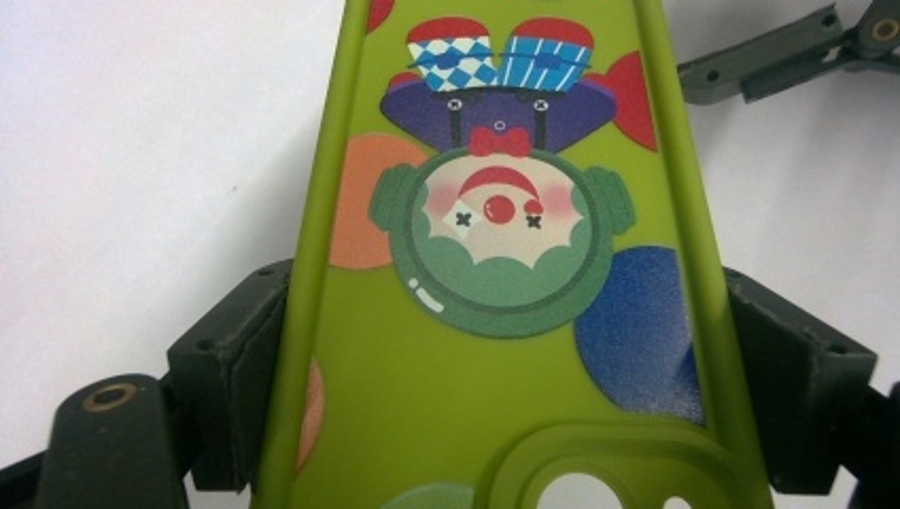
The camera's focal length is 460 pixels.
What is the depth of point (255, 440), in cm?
6.4
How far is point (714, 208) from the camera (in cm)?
18.1
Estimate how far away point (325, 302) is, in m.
0.074
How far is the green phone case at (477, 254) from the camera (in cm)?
7.5
